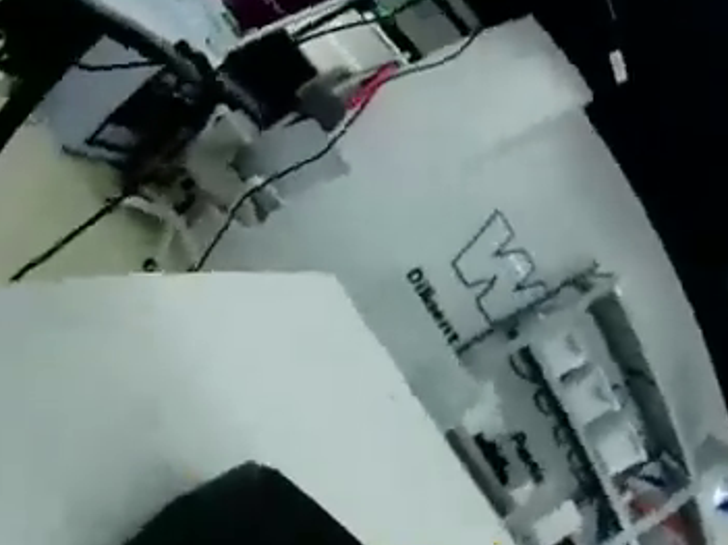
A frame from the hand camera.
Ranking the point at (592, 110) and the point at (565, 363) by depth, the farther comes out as the point at (592, 110).
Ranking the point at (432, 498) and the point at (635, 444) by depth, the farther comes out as the point at (635, 444).
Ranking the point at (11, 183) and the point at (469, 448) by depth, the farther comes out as the point at (469, 448).
